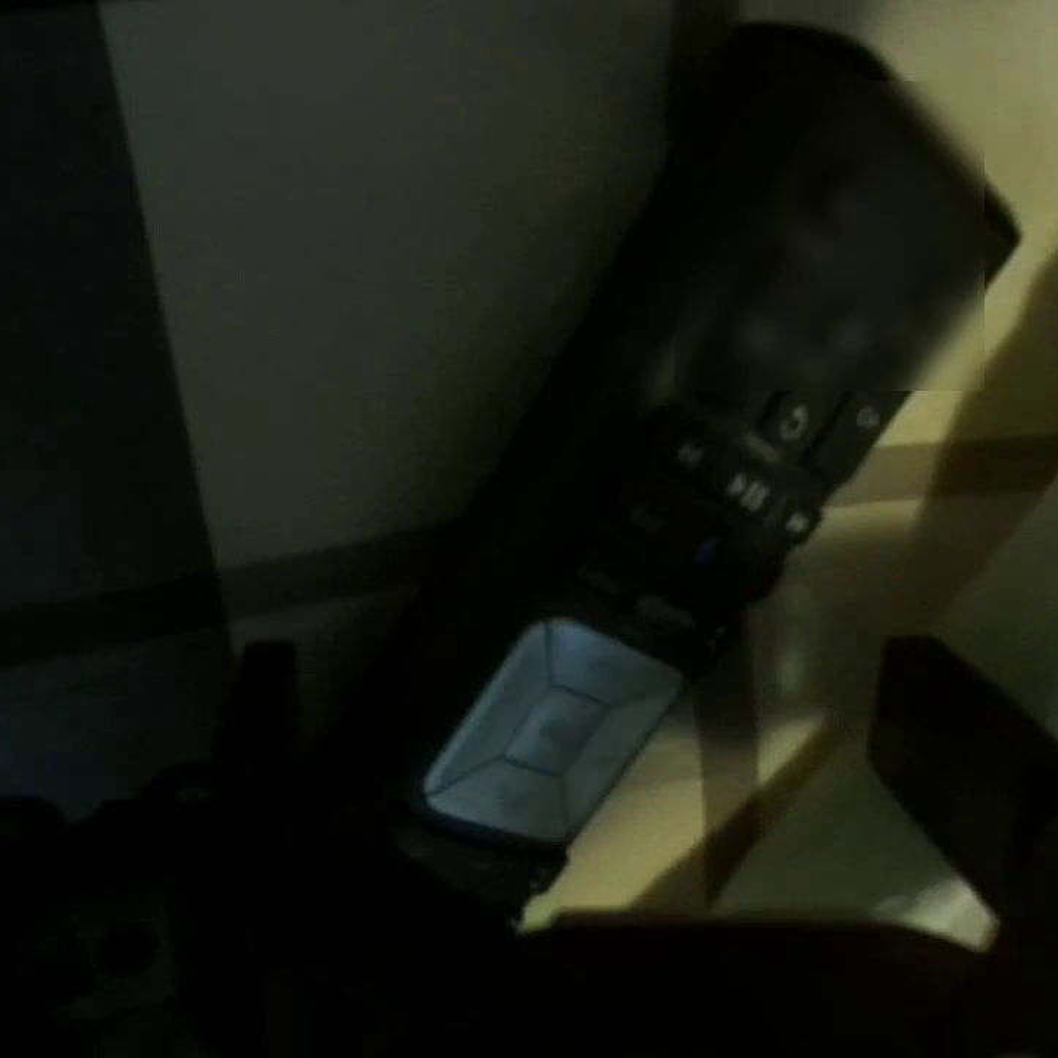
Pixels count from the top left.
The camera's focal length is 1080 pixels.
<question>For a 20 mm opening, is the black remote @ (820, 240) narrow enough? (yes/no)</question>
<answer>No.</answer>
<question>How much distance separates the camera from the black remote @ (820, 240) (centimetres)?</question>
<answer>13.0</answer>
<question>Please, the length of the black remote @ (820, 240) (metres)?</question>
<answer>0.110</answer>
